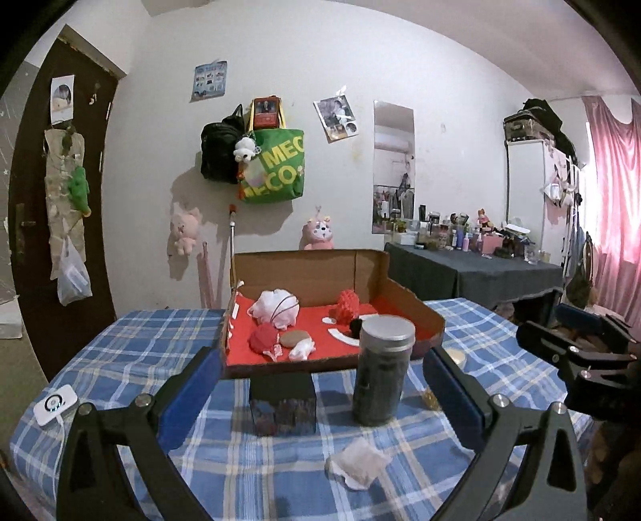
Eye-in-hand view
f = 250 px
What's the as-the-crow-flies distance from the cardboard box @ 400,297 to the white puff @ 274,308, in centimeters? Round it. Digits only. Answer: 27
For a two-finger grasp, how wide is the metal lid @ 387,328, in centimeters? Round it. Digits only. Answer: 5
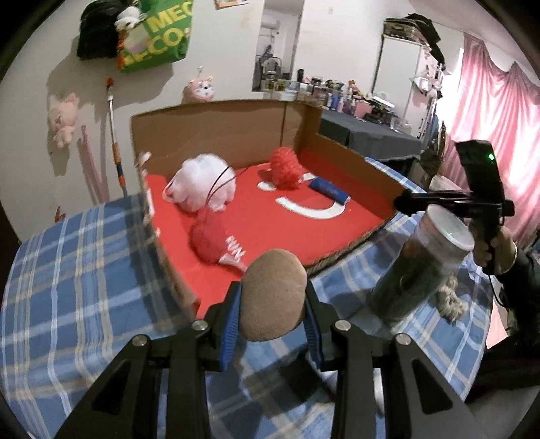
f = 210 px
What's the as-the-crow-flies distance from the blue roll @ 329,192 to the red knitted ball @ 285,167, in centimeters? Round it. Digits only. Answer: 9
For a two-finger grasp, how wide is the red knitted ball @ 285,167, in centimeters? Round it. Digits only. Answer: 6
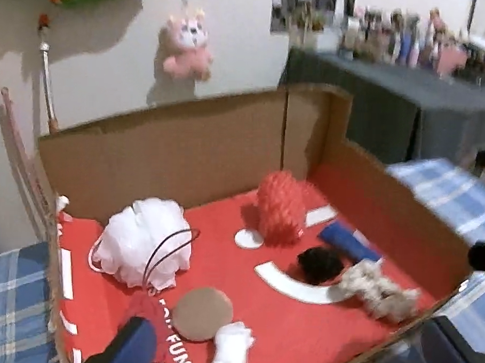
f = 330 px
What's the as-the-crow-flies distance from the cardboard box @ 191,145 to the black scrunchie @ 319,265, in centimeters? Round it. Digits only. Answer: 19
For a two-finger grasp, how wide is the black scrunchie @ 319,265, in centimeters? Round it. Digits only. Answer: 5
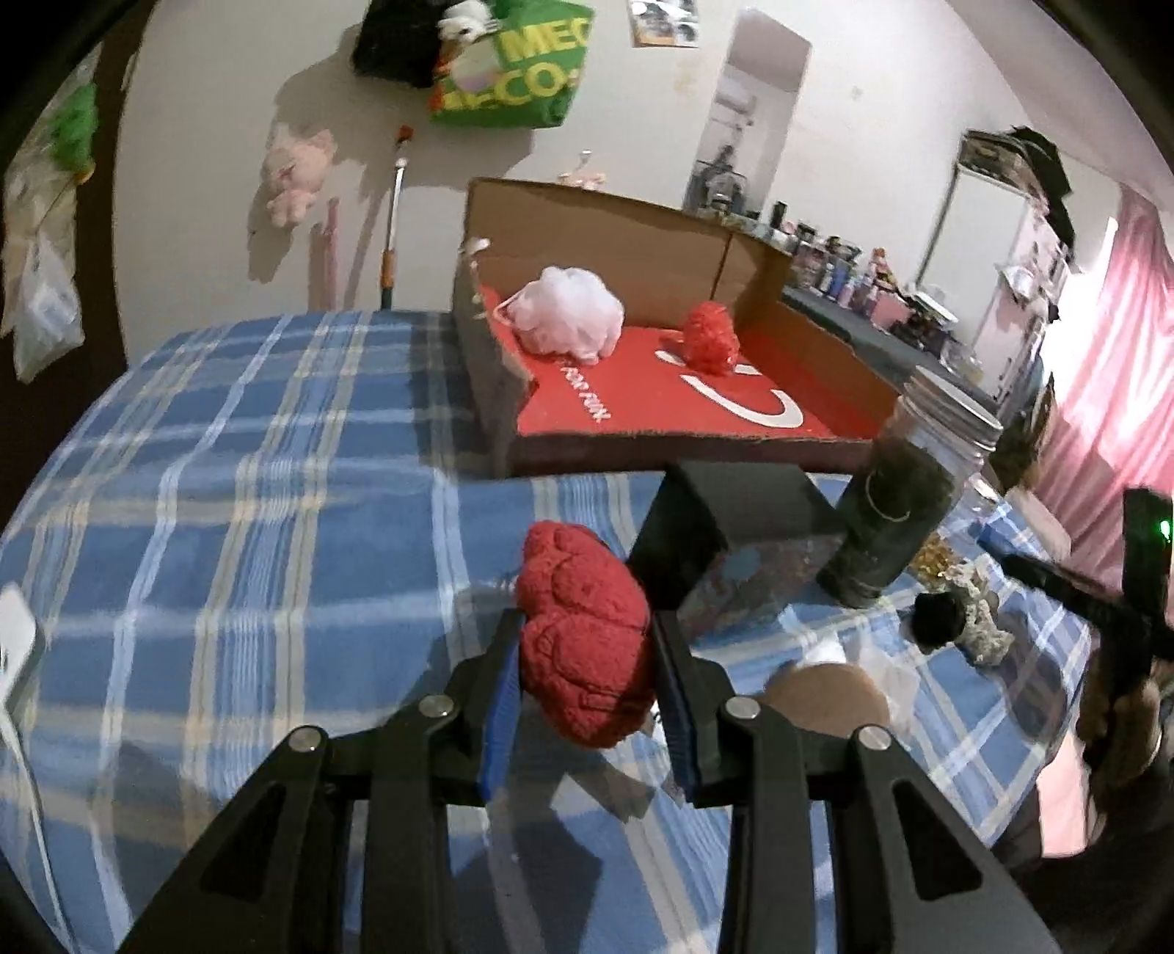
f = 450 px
What's the as-the-crow-flies distance from the red knitted ball @ 710,340 to the black tin @ 734,544, in centimeters? Round it. Digits only. Answer: 32
